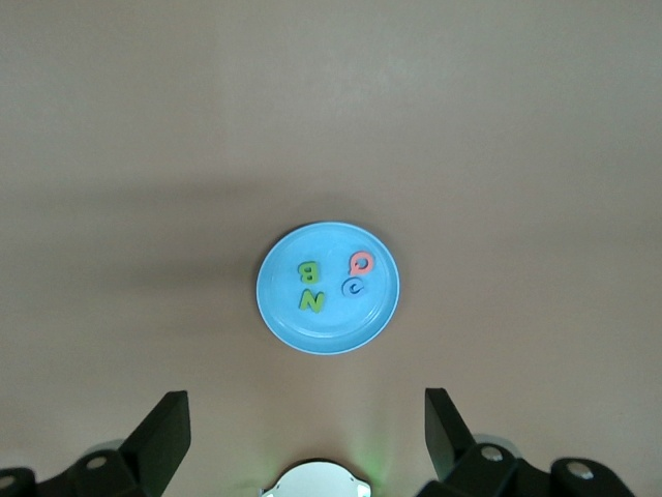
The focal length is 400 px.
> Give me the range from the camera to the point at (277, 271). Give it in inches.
Somewhere near 21.9 inches.
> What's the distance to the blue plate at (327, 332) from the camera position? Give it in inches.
About 23.3 inches.
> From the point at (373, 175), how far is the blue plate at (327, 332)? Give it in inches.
Best guess: 9.3 inches.
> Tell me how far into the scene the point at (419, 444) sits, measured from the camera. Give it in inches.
Close to 26.7 inches.
